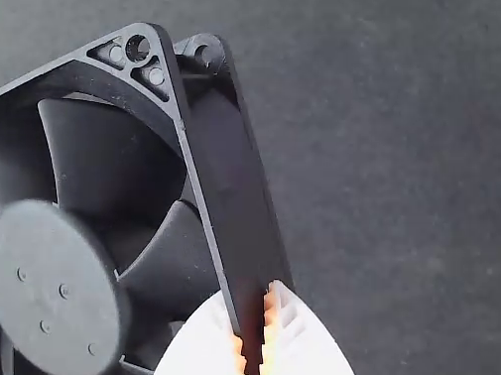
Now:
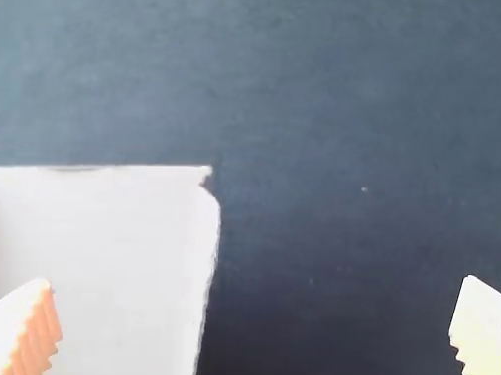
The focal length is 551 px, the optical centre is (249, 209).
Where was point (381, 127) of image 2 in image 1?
[66, 15]
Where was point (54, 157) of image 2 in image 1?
out of view
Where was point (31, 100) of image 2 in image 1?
out of view
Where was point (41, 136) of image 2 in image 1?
out of view
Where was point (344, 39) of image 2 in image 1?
out of view
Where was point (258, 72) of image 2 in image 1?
out of view
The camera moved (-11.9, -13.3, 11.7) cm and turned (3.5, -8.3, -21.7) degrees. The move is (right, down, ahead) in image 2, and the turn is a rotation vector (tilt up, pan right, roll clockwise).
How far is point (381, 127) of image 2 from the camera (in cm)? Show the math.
In image 1: (66, 15)
Lens distortion: too large to triangulate
Estimated depth ~ 36.0 cm
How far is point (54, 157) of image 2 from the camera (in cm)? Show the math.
In image 1: out of view, so can't triangulate
Estimated depth ~ 42.9 cm
